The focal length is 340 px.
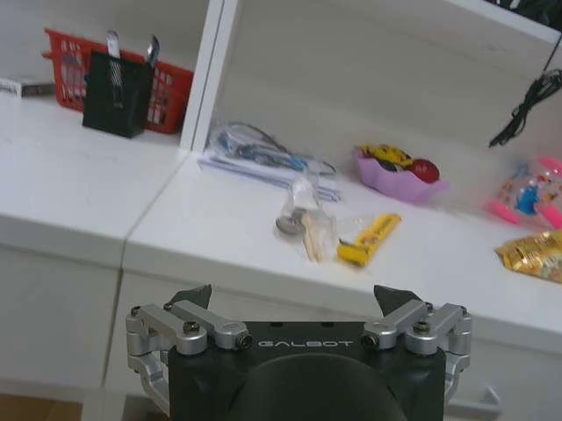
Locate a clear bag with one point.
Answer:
[306, 223]

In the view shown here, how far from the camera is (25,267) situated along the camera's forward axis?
263 mm

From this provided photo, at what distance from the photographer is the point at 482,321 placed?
32.2cm

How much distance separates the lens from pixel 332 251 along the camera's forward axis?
0.334 meters

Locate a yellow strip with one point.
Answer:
(370, 238)

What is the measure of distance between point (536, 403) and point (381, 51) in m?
0.664

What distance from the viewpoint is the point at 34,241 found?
0.254 m

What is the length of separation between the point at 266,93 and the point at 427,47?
0.362 m

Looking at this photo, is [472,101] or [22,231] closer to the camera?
[22,231]

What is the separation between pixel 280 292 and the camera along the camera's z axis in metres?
0.288

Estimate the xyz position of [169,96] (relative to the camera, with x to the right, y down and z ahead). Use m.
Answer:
(-0.194, -0.209, 0.612)

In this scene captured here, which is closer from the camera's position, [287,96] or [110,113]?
[110,113]

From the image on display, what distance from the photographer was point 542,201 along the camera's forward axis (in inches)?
31.64

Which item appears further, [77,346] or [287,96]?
[287,96]

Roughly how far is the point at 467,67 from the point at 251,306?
76.4 cm

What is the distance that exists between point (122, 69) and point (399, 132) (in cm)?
59.5

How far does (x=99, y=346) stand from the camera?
11.50 inches

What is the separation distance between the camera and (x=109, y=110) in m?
0.526

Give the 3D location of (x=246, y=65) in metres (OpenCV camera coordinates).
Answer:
(-0.065, -0.313, 0.722)
